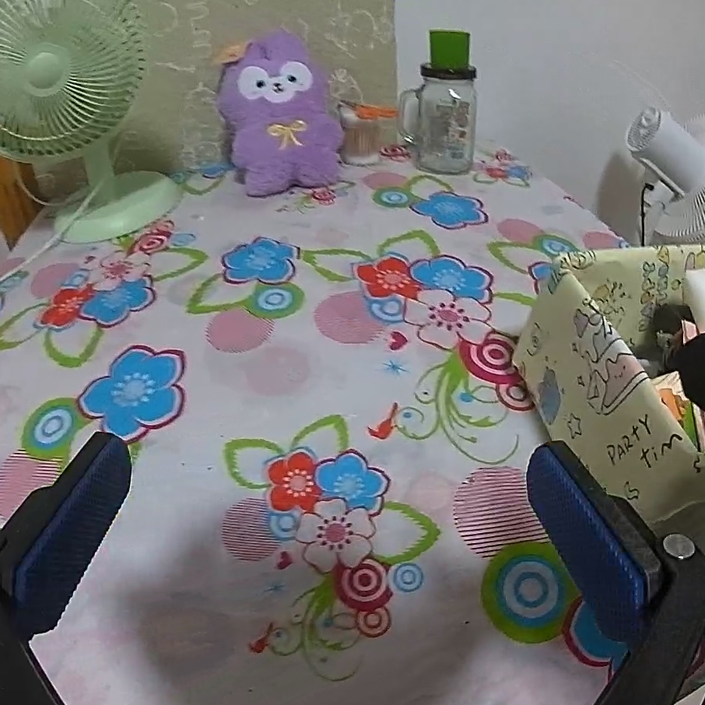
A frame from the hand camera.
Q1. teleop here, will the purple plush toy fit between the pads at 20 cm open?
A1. yes

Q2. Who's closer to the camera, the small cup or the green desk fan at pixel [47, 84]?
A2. the green desk fan

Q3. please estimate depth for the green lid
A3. about 51.2 cm

